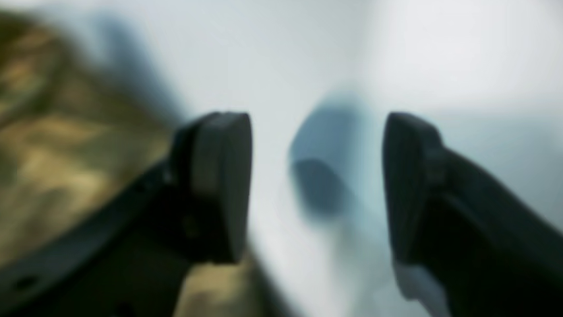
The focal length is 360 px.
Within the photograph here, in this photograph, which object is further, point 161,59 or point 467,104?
point 161,59

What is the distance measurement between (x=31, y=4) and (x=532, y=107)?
24.9 centimetres

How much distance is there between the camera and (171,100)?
0.155 meters

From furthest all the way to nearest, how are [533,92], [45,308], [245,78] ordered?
[245,78] → [533,92] → [45,308]

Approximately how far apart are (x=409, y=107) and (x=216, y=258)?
0.241ft

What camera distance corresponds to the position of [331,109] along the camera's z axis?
12.4 cm

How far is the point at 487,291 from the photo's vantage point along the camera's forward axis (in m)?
0.062

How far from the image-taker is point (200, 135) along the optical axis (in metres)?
0.085

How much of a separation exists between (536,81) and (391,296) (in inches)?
2.99

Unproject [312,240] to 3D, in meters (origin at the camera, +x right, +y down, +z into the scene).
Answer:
(0.011, 0.027, 0.120)

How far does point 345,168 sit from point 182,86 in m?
0.080

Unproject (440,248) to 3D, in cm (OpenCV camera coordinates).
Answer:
(3.4, 1.9, 7.3)

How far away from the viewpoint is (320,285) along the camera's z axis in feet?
0.383

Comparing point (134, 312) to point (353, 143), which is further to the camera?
point (353, 143)

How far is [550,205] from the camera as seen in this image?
90 millimetres

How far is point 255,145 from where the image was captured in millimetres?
135

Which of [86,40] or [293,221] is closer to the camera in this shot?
[293,221]

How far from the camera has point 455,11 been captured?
111 millimetres

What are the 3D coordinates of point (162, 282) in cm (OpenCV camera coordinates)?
(-2.5, 2.7, 8.1)

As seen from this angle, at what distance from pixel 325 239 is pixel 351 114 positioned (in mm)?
42

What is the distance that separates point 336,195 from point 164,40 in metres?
0.105

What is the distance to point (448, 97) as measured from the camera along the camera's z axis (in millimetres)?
107

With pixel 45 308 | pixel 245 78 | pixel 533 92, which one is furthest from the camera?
pixel 245 78
